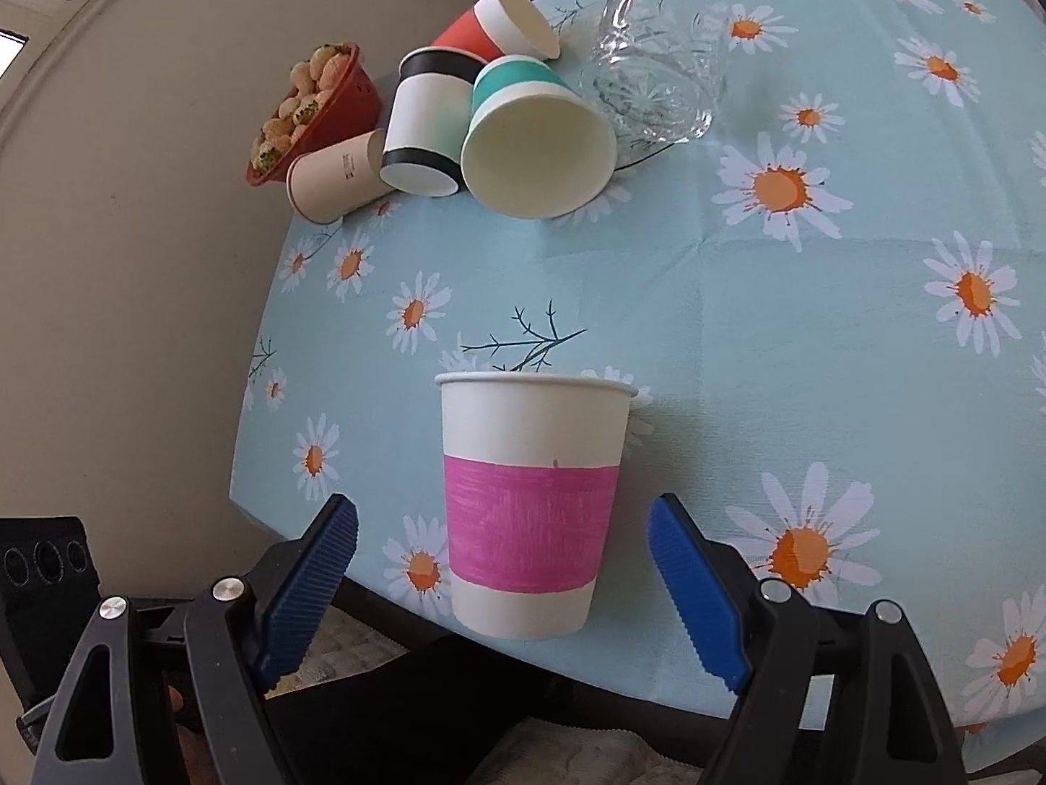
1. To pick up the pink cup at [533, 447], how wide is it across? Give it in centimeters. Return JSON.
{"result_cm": 5.6}
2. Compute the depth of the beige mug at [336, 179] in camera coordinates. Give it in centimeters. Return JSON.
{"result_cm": 29.7}
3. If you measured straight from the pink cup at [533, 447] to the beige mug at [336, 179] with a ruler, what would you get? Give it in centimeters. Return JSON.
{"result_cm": 27.8}
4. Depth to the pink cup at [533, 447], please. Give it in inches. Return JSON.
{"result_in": 5.1}
